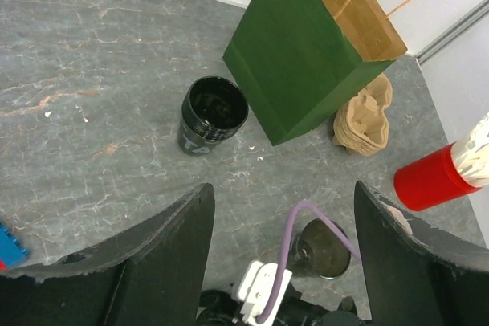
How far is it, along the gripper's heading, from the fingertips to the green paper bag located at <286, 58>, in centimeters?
37.6
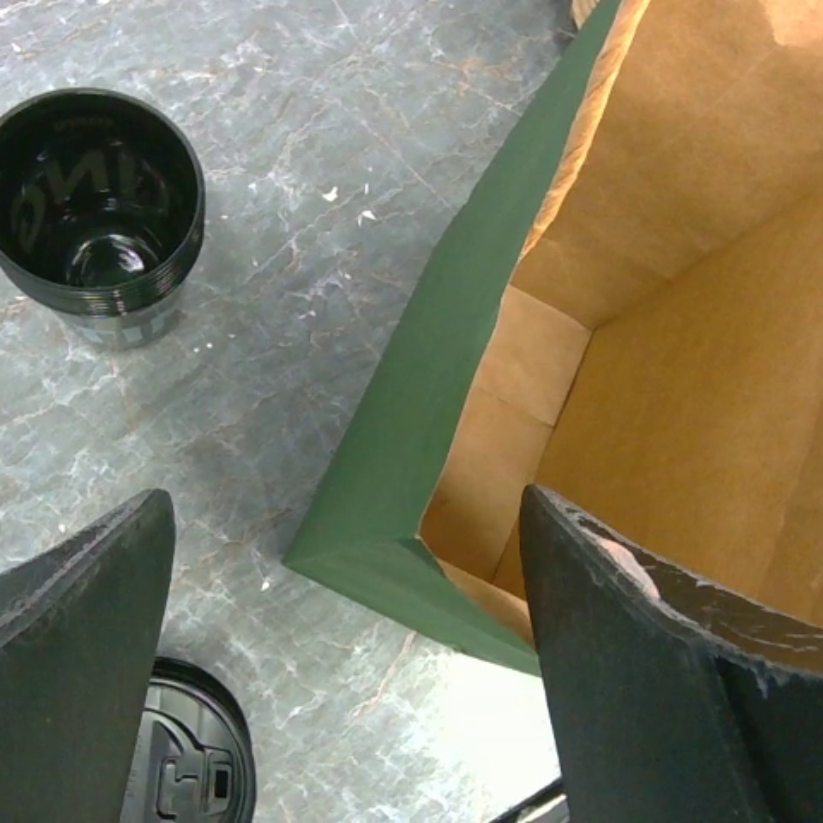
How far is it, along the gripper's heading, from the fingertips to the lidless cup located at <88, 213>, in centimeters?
22.8
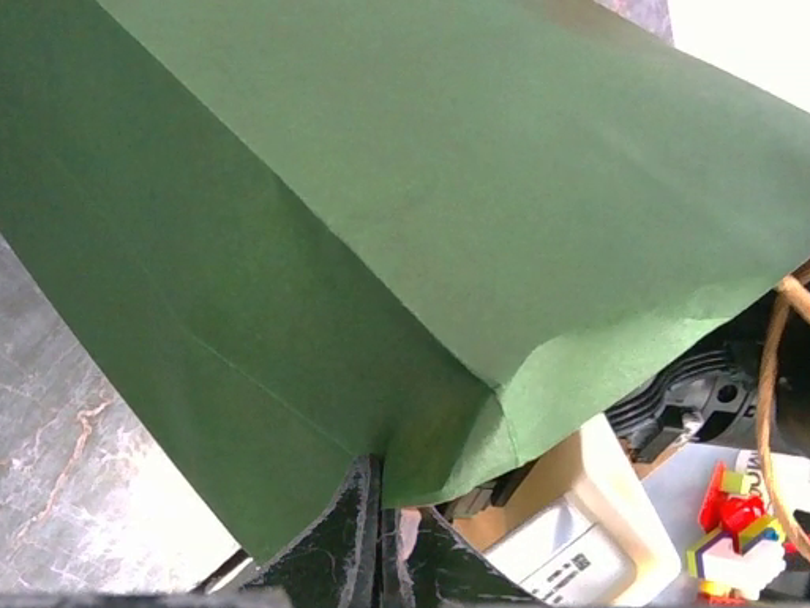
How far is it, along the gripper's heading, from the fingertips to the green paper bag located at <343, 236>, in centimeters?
2.1
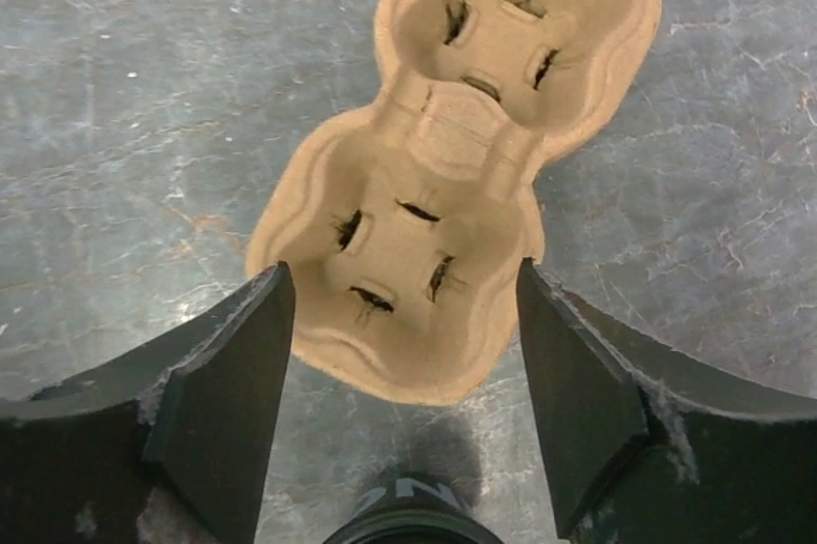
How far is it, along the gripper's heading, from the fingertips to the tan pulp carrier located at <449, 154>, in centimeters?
8.4
